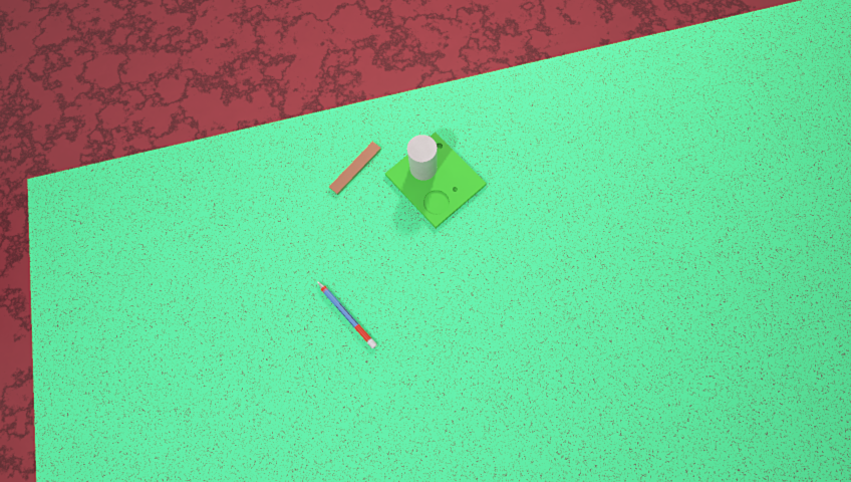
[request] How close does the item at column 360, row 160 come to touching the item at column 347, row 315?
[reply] about 13.5 centimeters
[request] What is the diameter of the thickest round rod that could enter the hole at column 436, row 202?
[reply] about 3.9 centimeters
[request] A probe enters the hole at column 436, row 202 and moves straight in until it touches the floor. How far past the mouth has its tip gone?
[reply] about 0.3 centimeters
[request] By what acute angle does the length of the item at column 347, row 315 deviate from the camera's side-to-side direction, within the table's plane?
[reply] about 47 degrees
